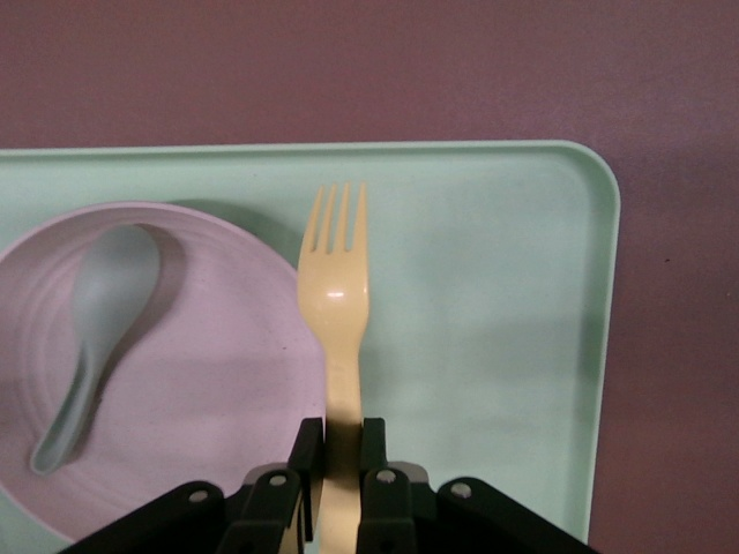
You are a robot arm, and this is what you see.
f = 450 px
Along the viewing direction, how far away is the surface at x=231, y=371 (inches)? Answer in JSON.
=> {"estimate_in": 9.8}
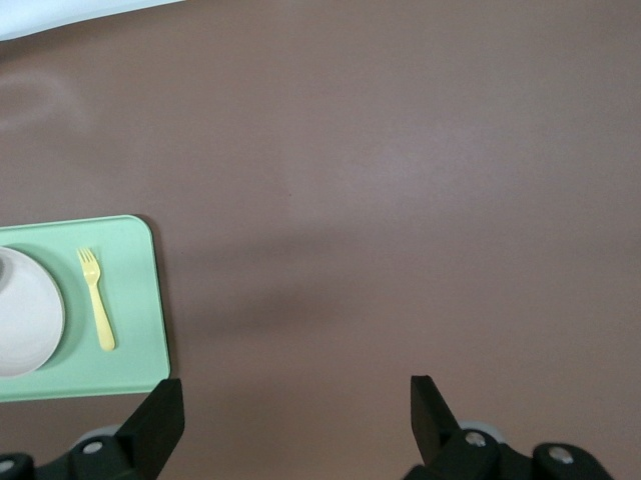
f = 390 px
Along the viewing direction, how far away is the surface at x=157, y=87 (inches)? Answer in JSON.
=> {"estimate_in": 21.3}
